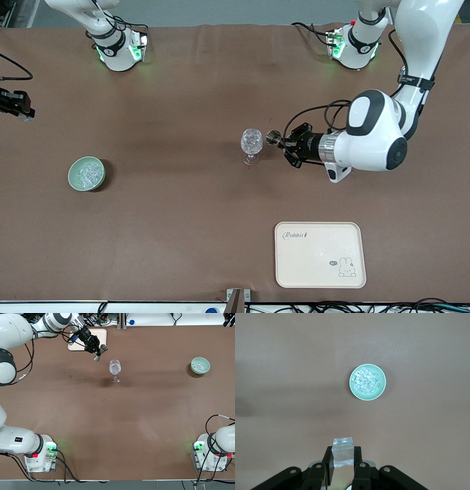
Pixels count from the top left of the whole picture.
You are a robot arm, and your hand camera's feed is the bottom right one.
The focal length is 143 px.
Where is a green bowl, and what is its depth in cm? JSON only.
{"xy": [381, 389], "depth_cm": 53.7}
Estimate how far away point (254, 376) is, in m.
0.580
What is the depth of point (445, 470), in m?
0.672
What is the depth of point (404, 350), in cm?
54.3
